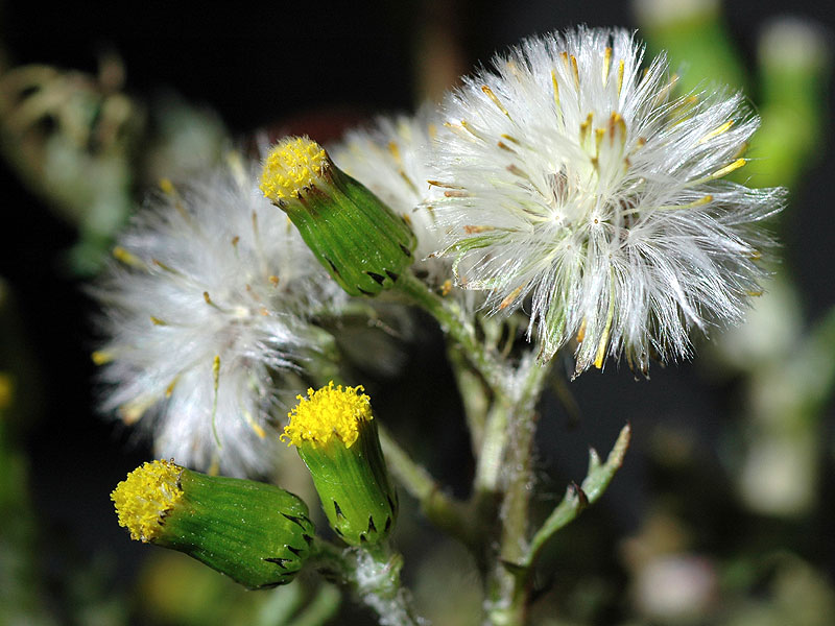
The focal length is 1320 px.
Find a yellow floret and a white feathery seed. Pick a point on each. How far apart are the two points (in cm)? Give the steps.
Yellow floret: pixel (328, 415), depth ≈ 6.2 cm
White feathery seed: pixel (601, 196), depth ≈ 6.5 cm
Difference in the image plane ≈ 1.7 cm
Depth difference = 6.5 - 6.2 = 0.3 cm
Distance = √(difference in the image plane² + depth difference²) = √(1.7² + 0.3²) = 1.7 cm
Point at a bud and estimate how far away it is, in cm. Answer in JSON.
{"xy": [217, 522], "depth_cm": 6.4}
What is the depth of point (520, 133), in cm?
6.7
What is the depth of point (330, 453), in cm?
6.3
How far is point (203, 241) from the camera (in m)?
0.08
